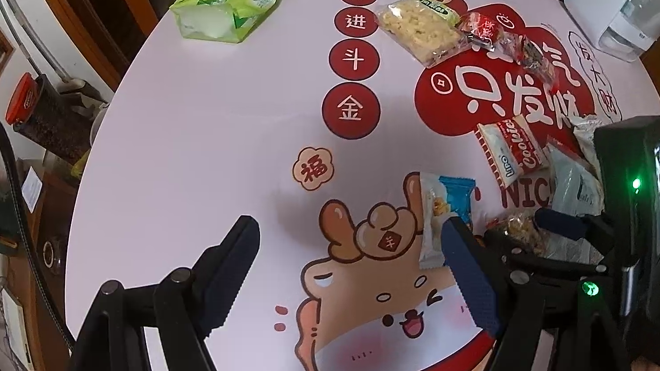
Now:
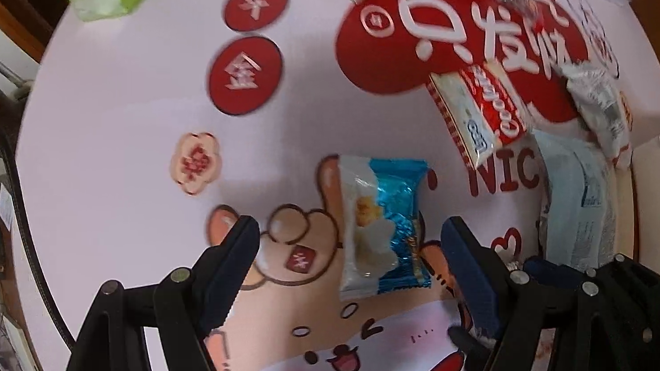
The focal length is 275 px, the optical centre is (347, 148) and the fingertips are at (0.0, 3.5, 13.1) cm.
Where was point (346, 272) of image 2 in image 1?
[424, 250]
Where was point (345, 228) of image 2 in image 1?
[425, 218]
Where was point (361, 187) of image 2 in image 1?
[436, 192]
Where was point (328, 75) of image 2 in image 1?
[410, 119]
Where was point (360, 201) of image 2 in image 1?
[436, 200]
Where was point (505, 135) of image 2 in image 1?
[526, 166]
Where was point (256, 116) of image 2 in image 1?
[361, 141]
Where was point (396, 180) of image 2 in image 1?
[457, 189]
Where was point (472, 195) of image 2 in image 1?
[503, 207]
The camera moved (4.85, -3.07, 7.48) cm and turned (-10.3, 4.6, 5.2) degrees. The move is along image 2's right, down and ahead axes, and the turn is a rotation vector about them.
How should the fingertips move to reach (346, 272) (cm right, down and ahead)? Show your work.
Match in image 1: (424, 250)
Lens distortion: small
With the camera's turn undone = (424, 250) rotated by (10.3, -4.6, -5.2) degrees = (404, 190)
Parallax in y = 190 - 272 = -82 px
Pixels from centre = 190 - 148 = 42 px
Depth = (focal length * move down - pixels from centre * move ahead) / parallax = (275 * (-3.07) - 42 * 7.48) / (-82) = (-844.25 - 314.16) / (-82) = -1158.41 / (-82) = 14.1 cm
Right of the camera ~ -0.1 cm
Down from the camera ~ 6.9 cm
From the fingertips = (right, down, depth) - fingertips = (-0.1, 6.9, 14.1) - (0.0, 3.5, 13.1) = (-0.1, 3.4, 1.0) cm
Between the fingers? no
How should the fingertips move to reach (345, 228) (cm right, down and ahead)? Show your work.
Match in image 1: (425, 218)
Lens distortion: small
With the camera's turn undone = (425, 218) rotated by (10.3, -4.6, -5.2) degrees = (403, 160)
Parallax in y = 160 - 228 = -68 px
Pixels from centre = 160 - 148 = 12 px
Depth = (focal length * move down - pixels from centre * move ahead) / parallax = (275 * (-3.07) - 12 * 7.48) / (-68) = (-844.25 - 89.76) / (-68) = -934.01 / (-68) = 13.7 cm
Right of the camera = (x - centre x) * depth / focal length = (345 - 347) * 13.7 / 275 = -0.1 cm
Down from the camera = (y - centre y) * depth / focal length = (228 - 148) * 13.7 / 275 = 4.0 cm
From the fingertips = (right, down, depth) - fingertips = (-0.1, 4.0, 13.7) - (0.0, 3.5, 13.1) = (-0.1, 0.5, 0.6) cm
Between the fingers? yes
